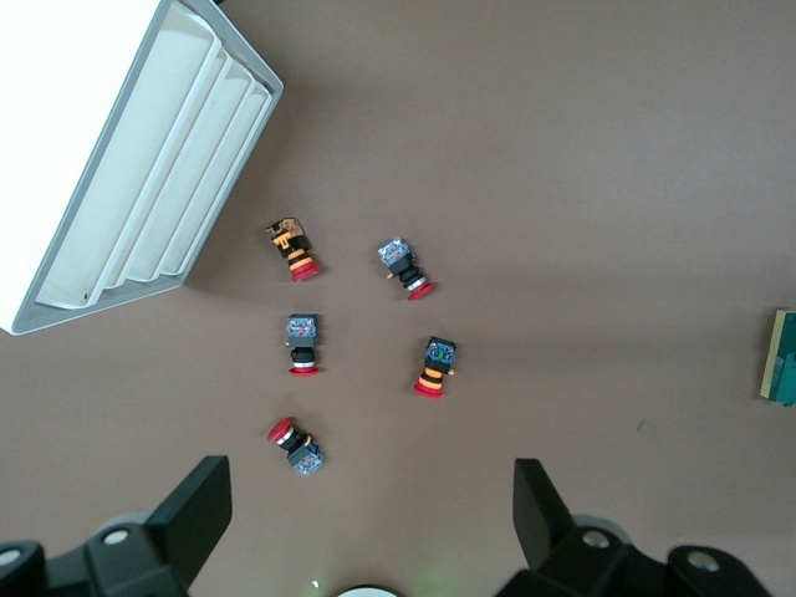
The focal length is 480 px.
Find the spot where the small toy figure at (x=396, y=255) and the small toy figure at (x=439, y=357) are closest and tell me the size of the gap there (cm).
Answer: 5.8
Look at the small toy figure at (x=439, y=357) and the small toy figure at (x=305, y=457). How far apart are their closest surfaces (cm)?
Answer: 15.7
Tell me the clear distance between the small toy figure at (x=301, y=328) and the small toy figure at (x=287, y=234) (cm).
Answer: 4.3
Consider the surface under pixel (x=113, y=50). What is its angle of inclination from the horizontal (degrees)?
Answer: 1
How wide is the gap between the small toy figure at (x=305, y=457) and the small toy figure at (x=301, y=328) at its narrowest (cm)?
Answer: 6.5
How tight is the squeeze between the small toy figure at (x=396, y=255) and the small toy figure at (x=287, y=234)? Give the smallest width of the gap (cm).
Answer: 7.6
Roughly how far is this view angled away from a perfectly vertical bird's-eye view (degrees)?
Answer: 10
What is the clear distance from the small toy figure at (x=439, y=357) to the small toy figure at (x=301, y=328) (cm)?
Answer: 12.9
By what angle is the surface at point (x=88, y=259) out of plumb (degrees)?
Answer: 5
